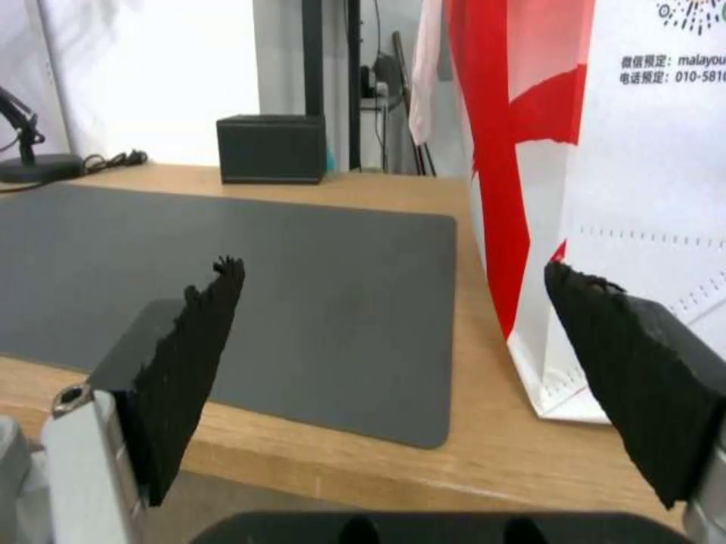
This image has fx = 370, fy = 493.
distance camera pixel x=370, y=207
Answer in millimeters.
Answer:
572 millimeters
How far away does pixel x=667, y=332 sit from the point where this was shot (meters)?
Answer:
0.087 meters
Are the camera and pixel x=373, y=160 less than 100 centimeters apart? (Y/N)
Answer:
N
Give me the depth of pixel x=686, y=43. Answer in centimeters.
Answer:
16.9 centimeters
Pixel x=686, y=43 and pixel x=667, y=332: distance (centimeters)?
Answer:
14.3 centimeters
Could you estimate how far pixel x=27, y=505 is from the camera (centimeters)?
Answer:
7.1 centimeters
